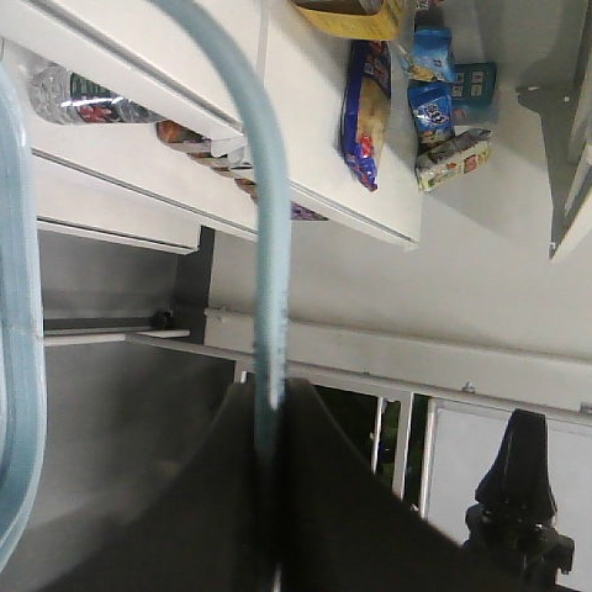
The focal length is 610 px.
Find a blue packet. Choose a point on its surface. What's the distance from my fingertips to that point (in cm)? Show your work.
Where the fingertips would meet: at (268, 421), depth ~ 12.0 cm
Blue packet: at (431, 99), depth ~ 110.9 cm
Forward = object depth - fingertip depth = 110.9 - 12.0 = 98.9 cm
Right of the fingertips ~ 29.8 cm
Down from the fingertips ~ -34.1 cm
Total distance = sqrt(forward**2 + right**2 + down**2) = sqrt(98.9**2 + 29.8**2 + (-34.1)**2) = 108.8 cm
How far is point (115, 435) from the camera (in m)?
1.579
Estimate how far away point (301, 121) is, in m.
0.641
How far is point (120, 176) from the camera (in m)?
0.845
